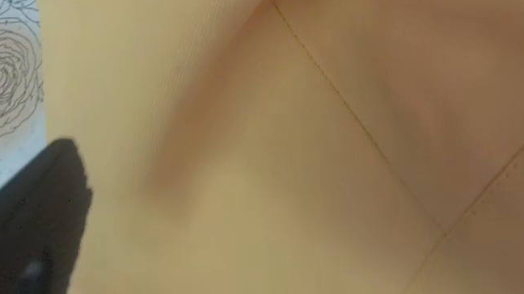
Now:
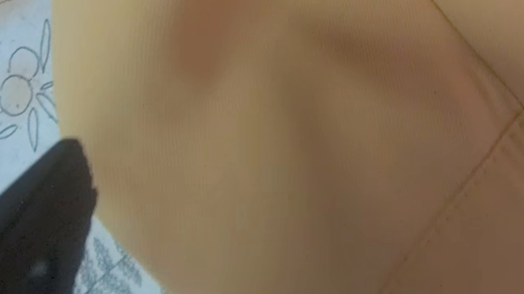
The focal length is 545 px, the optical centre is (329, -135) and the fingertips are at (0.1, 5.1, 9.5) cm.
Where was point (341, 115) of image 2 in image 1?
[296, 237]
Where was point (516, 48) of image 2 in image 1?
[437, 182]
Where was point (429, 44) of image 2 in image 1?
[368, 176]
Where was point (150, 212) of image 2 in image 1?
out of view
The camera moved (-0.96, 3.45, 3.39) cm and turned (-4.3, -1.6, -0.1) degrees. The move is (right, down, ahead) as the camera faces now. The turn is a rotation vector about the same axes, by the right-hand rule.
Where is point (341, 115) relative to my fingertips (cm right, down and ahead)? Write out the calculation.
In image 1: (296, 237)
Lens distortion: small, but non-square pixels can throw off triangulation
Depth by eye ~ 14.2 cm
Right of the camera ~ 0.3 cm
Down from the camera ~ 6.1 cm
From the fingertips = (right, down, depth) - fingertips = (0.3, 6.1, 14.2) - (0.1, 5.1, 9.5) = (0.2, 1.0, 4.7) cm
Would closing now pinch that exact spot? no
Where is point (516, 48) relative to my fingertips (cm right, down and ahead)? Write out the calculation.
In image 1: (437, 182)
Lens distortion: small, but non-square pixels can throw off triangulation
Depth by eye ~ 14.1 cm
Right of the camera ~ 4.8 cm
Down from the camera ~ 4.4 cm
From the fingertips = (right, down, depth) - fingertips = (4.8, 4.4, 14.1) - (0.1, 5.1, 9.5) = (4.7, -0.7, 4.6) cm
Would closing now pinch that exact spot? no
